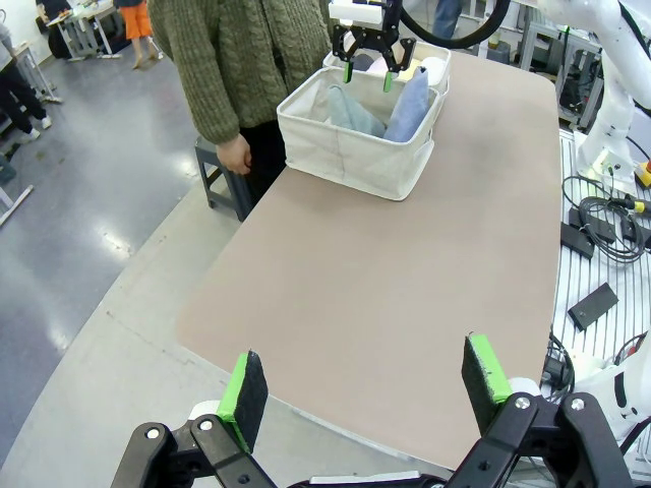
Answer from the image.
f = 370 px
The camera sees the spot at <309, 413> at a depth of 49.7 cm.
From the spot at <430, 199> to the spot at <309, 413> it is 45.9 cm.
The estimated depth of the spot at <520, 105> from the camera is 89.0 cm.
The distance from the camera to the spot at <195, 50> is 68.1 cm.
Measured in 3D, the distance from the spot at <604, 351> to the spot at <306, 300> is 66.2 cm.
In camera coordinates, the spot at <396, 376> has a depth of 51.7 cm.
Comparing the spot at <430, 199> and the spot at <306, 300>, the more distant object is the spot at <430, 199>.
